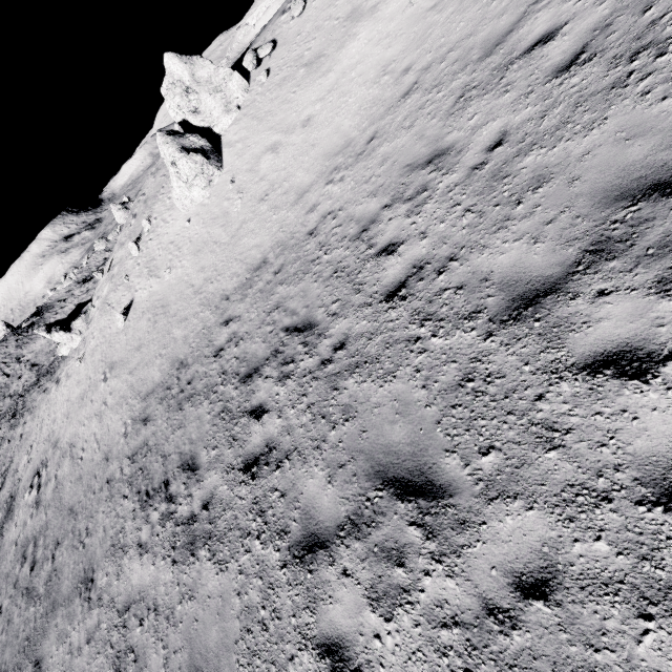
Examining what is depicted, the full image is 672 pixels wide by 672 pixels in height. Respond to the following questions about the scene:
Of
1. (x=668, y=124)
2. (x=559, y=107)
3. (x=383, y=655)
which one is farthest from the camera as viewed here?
(x=559, y=107)

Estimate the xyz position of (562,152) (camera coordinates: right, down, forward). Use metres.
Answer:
(2.97, -2.40, 4.41)

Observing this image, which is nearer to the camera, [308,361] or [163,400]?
[308,361]

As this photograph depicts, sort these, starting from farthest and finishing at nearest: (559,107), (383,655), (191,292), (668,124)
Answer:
(191,292)
(559,107)
(668,124)
(383,655)

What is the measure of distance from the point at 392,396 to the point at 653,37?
5.53 meters

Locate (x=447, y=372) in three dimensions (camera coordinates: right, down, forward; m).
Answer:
(1.42, 0.46, 4.27)

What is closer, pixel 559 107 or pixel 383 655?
pixel 383 655

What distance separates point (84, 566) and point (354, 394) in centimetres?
924

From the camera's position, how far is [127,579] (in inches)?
285

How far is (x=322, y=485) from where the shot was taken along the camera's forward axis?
4.83 meters

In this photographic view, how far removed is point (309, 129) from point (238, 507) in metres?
11.4

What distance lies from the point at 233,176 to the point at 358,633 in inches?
577

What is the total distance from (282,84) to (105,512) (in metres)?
15.8

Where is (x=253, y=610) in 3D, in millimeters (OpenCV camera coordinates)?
(-1149, 3827, 4684)

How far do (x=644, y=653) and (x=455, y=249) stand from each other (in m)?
4.48

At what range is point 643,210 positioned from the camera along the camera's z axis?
3.38m

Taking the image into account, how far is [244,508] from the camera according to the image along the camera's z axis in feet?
19.2

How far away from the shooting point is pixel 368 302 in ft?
20.0

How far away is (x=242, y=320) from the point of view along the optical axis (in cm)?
939

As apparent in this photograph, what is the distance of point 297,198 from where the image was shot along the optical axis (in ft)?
34.2

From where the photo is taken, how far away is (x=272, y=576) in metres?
4.74

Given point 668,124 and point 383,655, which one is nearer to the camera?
point 383,655

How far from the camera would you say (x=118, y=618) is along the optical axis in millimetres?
6805
